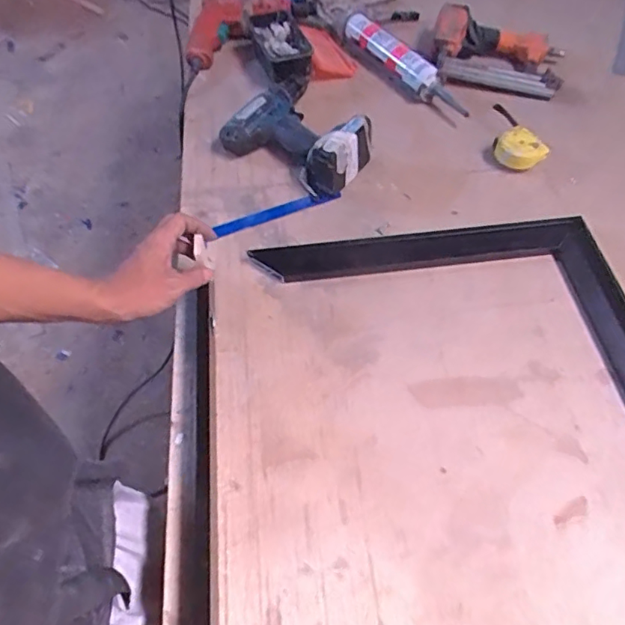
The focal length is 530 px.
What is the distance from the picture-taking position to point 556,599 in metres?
0.48

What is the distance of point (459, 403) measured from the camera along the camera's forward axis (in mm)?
588

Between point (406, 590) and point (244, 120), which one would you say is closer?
point (406, 590)

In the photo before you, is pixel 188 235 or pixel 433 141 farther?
pixel 433 141

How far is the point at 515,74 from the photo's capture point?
85.8cm

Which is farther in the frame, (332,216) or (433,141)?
(433,141)

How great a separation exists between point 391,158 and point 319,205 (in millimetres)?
176

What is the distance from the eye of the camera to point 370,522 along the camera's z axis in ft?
1.71

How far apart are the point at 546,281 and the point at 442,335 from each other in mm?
157

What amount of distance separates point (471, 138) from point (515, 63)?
196mm

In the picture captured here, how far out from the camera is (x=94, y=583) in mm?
383

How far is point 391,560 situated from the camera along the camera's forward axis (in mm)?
502

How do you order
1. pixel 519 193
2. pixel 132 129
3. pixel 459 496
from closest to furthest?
pixel 459 496 < pixel 519 193 < pixel 132 129

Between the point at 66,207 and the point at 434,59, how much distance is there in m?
1.40

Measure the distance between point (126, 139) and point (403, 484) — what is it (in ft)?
6.34

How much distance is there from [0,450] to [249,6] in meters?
0.91

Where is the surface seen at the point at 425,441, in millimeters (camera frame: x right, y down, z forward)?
(122, 139, 567)

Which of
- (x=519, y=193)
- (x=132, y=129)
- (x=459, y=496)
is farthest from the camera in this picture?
(x=132, y=129)

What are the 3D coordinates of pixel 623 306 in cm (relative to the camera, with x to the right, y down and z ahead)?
(35.5, -0.7, 60.3)

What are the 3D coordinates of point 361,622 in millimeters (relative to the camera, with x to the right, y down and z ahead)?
(44, 280, 473)

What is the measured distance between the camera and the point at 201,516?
530 mm

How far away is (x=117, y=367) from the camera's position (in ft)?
5.13

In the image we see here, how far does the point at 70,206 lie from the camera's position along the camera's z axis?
1856 millimetres
